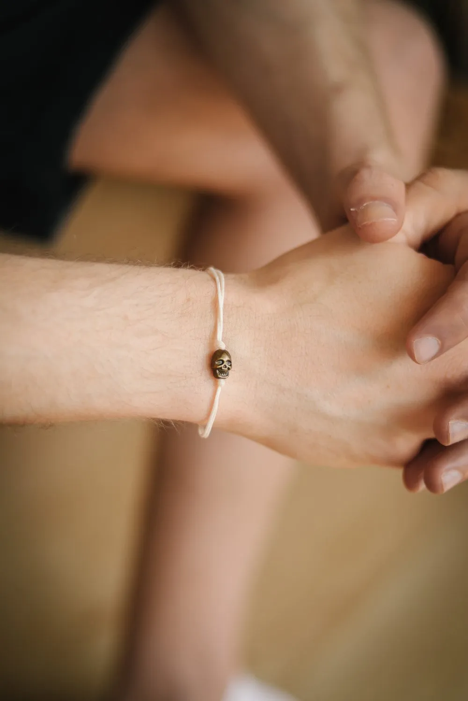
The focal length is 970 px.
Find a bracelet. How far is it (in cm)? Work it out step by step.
Pixel: (218, 354)
Edge pixels: (207, 437), (221, 272)
Span in pixels = √((221 − 207)² + (437 − 272)²) = 166 px
Physical span ≈ 6.3 cm
Distance from the camera = focal length × physical span / span in pixels = 970 × 6.3 / 166 = 36.8 cm
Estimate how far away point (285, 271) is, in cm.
38.8
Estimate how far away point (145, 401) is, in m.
0.370
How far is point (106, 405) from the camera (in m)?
0.367
